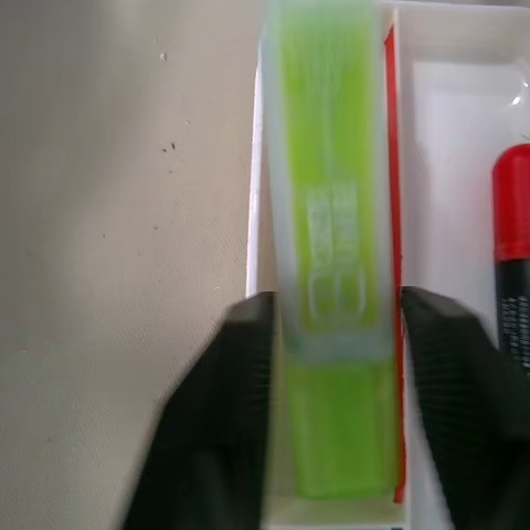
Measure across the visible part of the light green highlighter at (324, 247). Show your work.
Real size ≈ 2.5 cm
Opposite edges: (276, 250), (390, 245)
Size in the image = sqrt((390 - 276)^2 + (250 - 245)^2) = 114 px
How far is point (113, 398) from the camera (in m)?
0.12
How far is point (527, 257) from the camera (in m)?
0.12
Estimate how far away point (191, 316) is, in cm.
13.0
